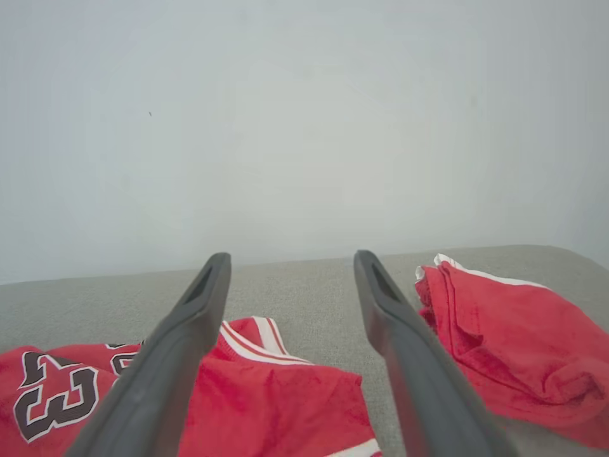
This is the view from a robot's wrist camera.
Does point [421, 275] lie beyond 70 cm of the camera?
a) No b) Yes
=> a)
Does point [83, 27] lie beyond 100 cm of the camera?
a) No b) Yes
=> a)
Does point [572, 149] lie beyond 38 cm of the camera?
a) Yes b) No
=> a)
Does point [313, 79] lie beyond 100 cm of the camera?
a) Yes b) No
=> b)
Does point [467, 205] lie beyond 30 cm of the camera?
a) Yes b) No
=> a)
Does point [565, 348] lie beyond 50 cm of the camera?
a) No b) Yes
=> a)
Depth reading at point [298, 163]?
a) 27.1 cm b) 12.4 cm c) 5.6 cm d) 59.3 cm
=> d)
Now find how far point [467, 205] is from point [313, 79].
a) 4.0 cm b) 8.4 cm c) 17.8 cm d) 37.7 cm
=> d)
